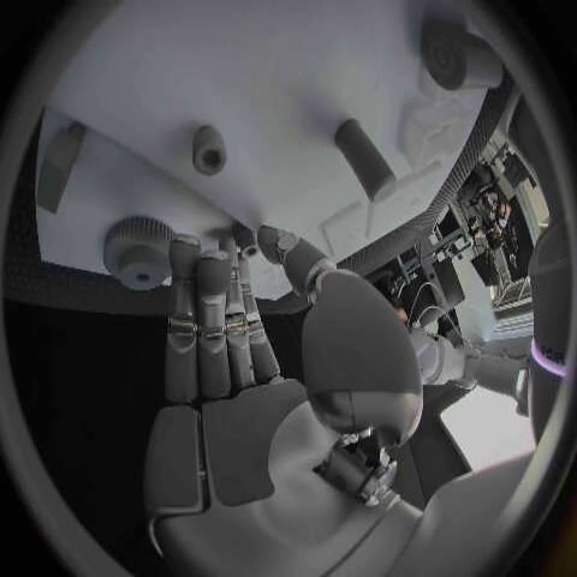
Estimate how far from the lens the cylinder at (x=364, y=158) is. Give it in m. 0.06 metres from the camera.
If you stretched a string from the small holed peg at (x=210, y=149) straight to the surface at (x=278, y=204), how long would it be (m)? Close to 0.07 metres.
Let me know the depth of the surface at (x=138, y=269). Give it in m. Its depth is about 0.08 metres.
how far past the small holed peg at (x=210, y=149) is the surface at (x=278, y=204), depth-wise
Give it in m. by 0.06 metres
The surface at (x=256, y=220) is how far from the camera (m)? Its depth is about 0.11 metres.
